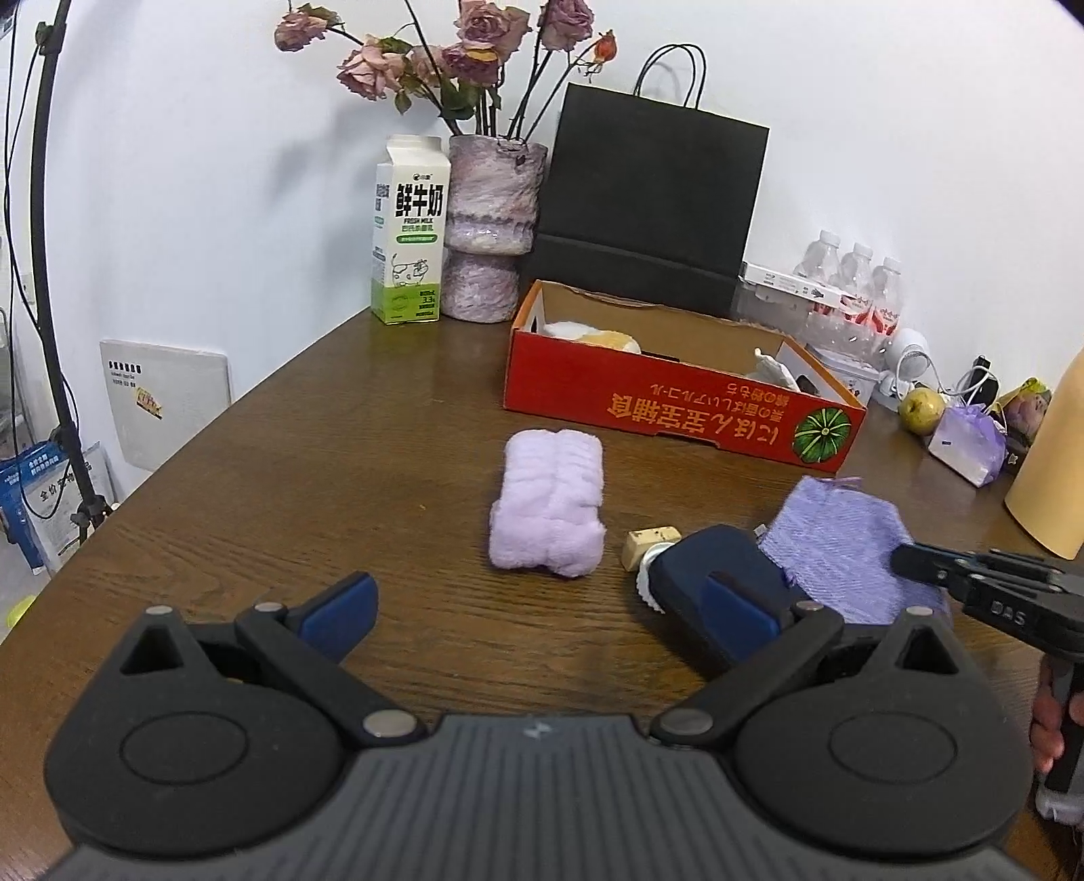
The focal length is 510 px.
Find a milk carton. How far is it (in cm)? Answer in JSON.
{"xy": [412, 181], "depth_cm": 50.8}
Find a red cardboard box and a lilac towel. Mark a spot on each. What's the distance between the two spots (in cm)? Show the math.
Red cardboard box: pixel (686, 387), depth ≈ 39.9 cm
Lilac towel: pixel (543, 518), depth ≈ 24.3 cm
Difference in the image plane ≈ 14.6 cm
Depth difference = 39.9 - 24.3 = 15.6 cm
Distance = √(difference in the image plane² + depth difference²) = √(14.6² + 15.6²) = 21.4 cm
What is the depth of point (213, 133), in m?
0.609
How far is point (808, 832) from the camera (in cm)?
3.6
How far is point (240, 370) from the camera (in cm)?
83.0
